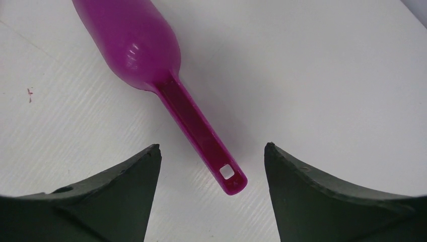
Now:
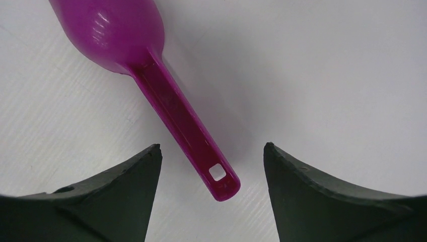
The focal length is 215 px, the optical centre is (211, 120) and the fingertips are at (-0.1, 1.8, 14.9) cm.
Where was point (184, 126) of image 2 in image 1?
[198, 131]
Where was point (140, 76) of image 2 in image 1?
[162, 92]
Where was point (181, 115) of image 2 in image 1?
[196, 122]
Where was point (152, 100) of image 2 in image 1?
[173, 111]
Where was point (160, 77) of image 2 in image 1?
[179, 92]
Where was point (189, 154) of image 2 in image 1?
[203, 156]
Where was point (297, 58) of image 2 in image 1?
[288, 71]
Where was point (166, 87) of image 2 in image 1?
[183, 100]
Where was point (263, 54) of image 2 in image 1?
[260, 69]
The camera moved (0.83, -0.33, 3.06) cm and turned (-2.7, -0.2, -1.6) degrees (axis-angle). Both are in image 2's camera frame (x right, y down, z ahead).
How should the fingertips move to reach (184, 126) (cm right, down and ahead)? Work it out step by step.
Same point in image 1: (198, 131)
Lens distortion: small
Without the rotation = (198, 131) rotated by (2.7, 0.2, 1.6) degrees = (199, 121)
Parallax in x = 199 - 184 = 15 px
Pixels from centre = 199 - 211 = -12 px
Depth = (focal length · move right - pixels from centre · move ahead) / parallax = (215 · 0.83 - (-12) · 3.06) / 15 = (178.45 - (-36.72)) / 15 = 215.17 / 15 = 14.3 cm
Right of the camera = (x - centre x) · depth / focal length = (184 - 211) · 14.3 / 215 = -1.8 cm
Down from the camera = (y - centre y) · depth / focal length = (126 - 120) · 14.3 / 215 = 0.4 cm
From the fingertips = (right, down, depth) - fingertips = (-1.8, 0.4, 14.3) - (-0.1, 1.8, 14.9) = (-1.7, -1.4, -0.6) cm
Is that point where the fingertips would close? maybe
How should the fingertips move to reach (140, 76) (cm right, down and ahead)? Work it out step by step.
Same point in image 1: (162, 92)
Lens distortion: small
Without the rotation = (162, 92) rotated by (2.7, 0.2, 1.6) degrees = (163, 80)
Parallax in x = 163 - 140 = 23 px
Pixels from centre = 163 - 211 = -48 px
Depth = (focal length · move right - pixels from centre · move ahead) / parallax = (215 · 0.83 - (-48) · 3.06) / 23 = (178.45 - (-146.88)) / 23 = 325.33 / 23 = 14.1 cm
Right of the camera = (x - centre x) · depth / focal length = (140 - 211) · 14.1 / 215 = -4.7 cm
Down from the camera = (y - centre y) · depth / focal length = (76 - 120) · 14.1 / 215 = -2.9 cm
From the fingertips = (right, down, depth) - fingertips = (-4.7, -2.9, 14.1) - (-0.1, 1.8, 14.9) = (-4.6, -4.7, -0.8) cm
Is that point where the fingertips would close? no
